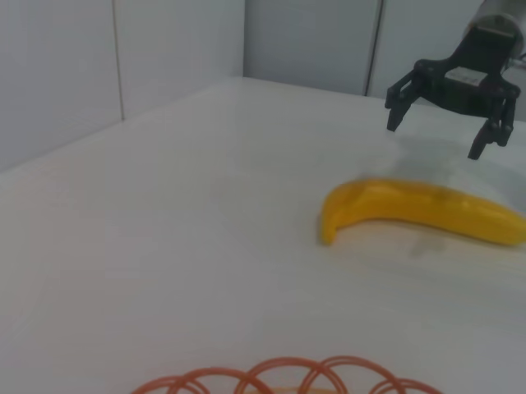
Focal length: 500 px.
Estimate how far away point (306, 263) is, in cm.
39.8
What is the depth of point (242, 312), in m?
0.342
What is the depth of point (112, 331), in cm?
32.1
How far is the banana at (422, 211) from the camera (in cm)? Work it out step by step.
Real span ~ 16.3 cm
Opposite edges: (322, 211), (514, 212)
Apparent span = sqrt((514 - 322)**2 + (212 - 211)**2) = 192 px
Distance from the camera = focal length * real span / apparent span = 500 * 16.3 / 192 = 42.4 cm
